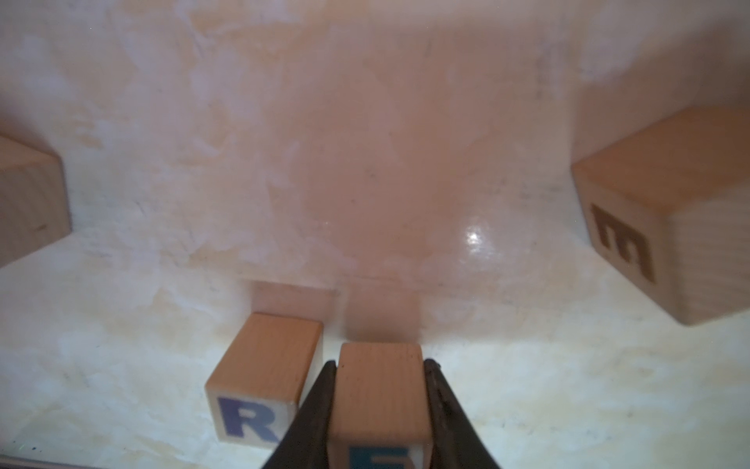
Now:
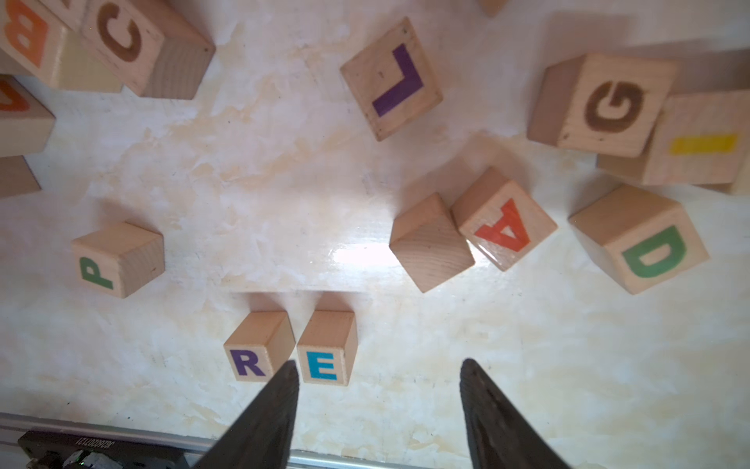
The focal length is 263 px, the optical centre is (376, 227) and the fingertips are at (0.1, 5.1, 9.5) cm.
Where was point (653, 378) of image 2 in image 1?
out of view
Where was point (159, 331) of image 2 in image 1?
[71, 335]
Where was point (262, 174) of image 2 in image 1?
[298, 23]
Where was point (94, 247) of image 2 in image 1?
out of view
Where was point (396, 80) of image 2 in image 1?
out of view
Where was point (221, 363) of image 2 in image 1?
[187, 387]
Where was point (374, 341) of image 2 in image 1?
[457, 369]
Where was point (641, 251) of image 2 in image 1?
out of view
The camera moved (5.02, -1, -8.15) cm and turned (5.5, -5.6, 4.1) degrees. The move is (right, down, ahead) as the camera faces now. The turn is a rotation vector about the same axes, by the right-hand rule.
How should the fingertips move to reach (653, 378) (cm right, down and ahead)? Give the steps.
Same point in image 1: out of view, so can't triangulate
Depth: about 16.2 cm
Right of the camera: about 17.1 cm
Down from the camera: about 8.7 cm
Offset = (right, down, depth) - fingertips = (17.1, 8.7, 16.2) - (0.1, 5.1, 9.5) = (17.0, 3.6, 6.7) cm
Between the fingers? no
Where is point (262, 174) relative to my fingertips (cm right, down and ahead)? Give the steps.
Same point in image 1: (298, 23)
Lens distortion: small
Without the rotation = (298, 23) rotated by (-5.5, 5.6, -4.1) degrees = (317, 70)
Disparity in y = 70 - 174 = -104 px
Pixels from centre = 70 - 227 = -157 px
Depth = (focal length * move down - pixels from centre * move ahead) / disparity = (263 * (-1) - (-157) * (-8.15)) / (-104) = (-263 - 1279.55) / (-104) = -1542.55 / (-104) = 14.8 cm
Right of the camera: about -6.4 cm
Down from the camera: about -2.8 cm
Offset = (right, down, depth) - fingertips = (-6.4, -2.8, 14.8) - (0.1, 5.1, 9.5) = (-6.5, -7.9, 5.3) cm
Between the fingers? no
